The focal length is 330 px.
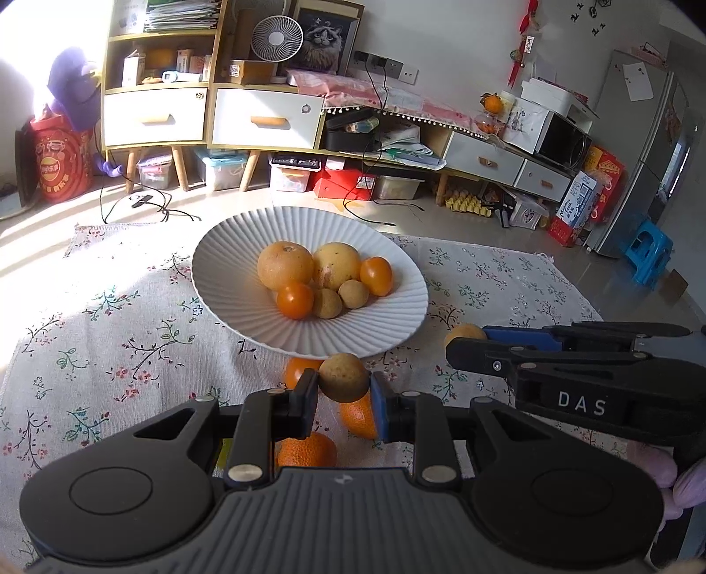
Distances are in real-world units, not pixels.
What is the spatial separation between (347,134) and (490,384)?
1.024 meters

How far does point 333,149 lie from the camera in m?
1.082

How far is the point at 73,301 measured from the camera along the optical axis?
22.3 cm

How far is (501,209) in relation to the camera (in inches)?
58.71

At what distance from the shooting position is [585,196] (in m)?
1.402

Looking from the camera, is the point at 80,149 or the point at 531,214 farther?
the point at 531,214

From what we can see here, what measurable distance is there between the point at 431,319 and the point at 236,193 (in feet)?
3.320

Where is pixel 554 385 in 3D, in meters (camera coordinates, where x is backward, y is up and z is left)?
(-0.101, -0.031, -0.079)

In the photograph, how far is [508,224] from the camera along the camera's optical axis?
4.945ft

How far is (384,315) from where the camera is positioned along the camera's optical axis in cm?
27.8

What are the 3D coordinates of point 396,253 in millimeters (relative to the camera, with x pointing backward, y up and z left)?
(-335, 50, -55)

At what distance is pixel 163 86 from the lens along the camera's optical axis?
743 mm

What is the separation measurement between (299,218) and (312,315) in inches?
4.82

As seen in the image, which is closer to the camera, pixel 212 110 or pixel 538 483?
pixel 538 483

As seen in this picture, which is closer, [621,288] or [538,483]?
[538,483]

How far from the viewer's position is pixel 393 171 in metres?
1.232

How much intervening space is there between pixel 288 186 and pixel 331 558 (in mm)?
1246

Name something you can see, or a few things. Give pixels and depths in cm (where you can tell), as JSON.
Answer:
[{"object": "plate", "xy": [229, 247], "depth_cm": 28.9}, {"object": "floor", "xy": [40, 229]}]
